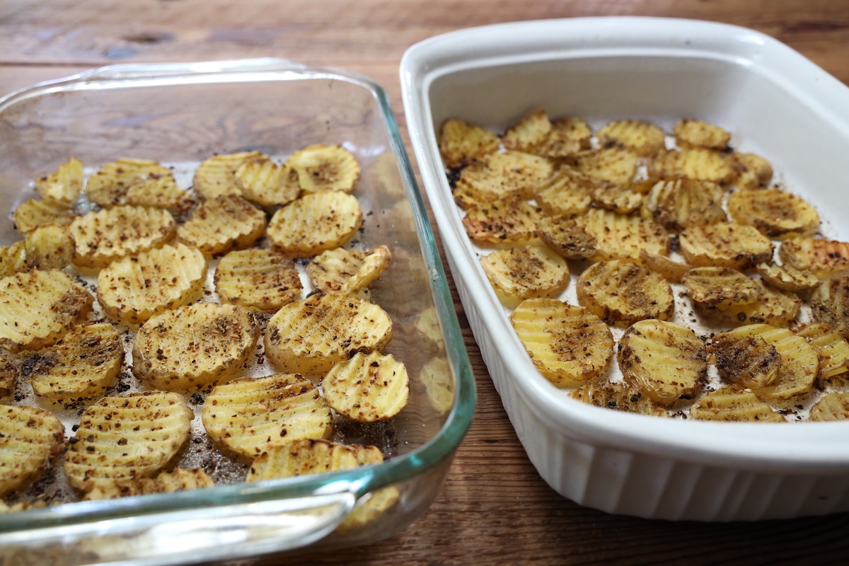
The estimated distance from the golden potato slice located at x=152, y=484 to the crinkle cut potato slice located at x=127, y=437 is 3 centimeters.
The physical length of the golden potato slice located at x=152, y=484 comes to roughly 5 centimeters.
Tip to tip, the crinkle cut potato slice located at x=127, y=437 measures about 5 centimeters.
